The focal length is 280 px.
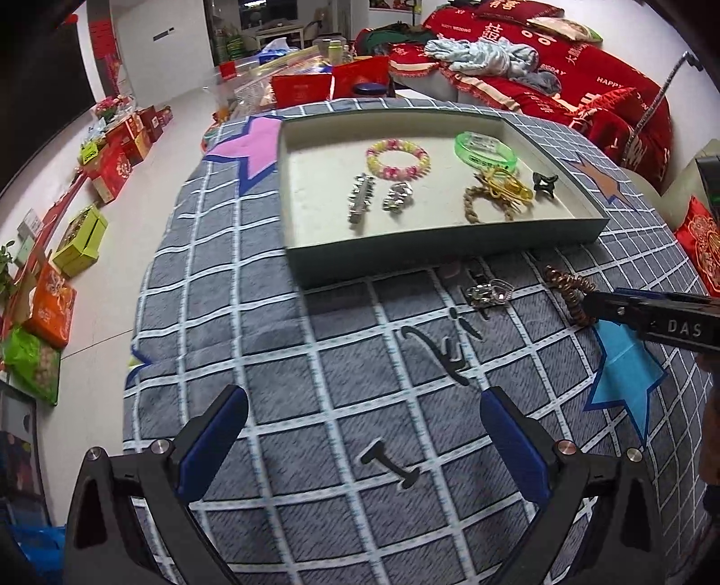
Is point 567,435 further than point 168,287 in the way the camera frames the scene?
No

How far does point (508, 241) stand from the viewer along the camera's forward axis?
17.7 centimetres

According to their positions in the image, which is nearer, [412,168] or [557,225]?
[557,225]

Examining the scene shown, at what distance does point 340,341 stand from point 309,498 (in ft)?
0.286

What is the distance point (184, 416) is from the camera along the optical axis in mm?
129

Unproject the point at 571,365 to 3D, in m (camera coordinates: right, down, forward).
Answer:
(0.140, 0.039, 0.145)

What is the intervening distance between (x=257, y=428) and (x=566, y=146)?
59.4cm

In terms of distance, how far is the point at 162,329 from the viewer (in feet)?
0.514

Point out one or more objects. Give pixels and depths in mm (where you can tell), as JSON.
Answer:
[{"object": "green bangle", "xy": [484, 150]}, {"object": "silver clip", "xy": [360, 202], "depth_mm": 202}, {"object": "silver charm", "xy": [398, 195], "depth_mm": 209}, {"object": "braided band", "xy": [479, 205]}, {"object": "yellow hair tie", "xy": [508, 186]}]

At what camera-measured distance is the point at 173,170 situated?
52.42 inches

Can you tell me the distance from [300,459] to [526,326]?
0.157 meters

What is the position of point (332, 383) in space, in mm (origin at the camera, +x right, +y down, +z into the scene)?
(-16, 40, 142)

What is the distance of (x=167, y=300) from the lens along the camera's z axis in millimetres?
168

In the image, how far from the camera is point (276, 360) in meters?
0.148

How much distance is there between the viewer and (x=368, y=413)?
134mm

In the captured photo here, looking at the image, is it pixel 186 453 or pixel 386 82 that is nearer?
pixel 186 453

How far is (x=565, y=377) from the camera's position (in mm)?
141

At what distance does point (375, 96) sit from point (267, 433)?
76.8 cm
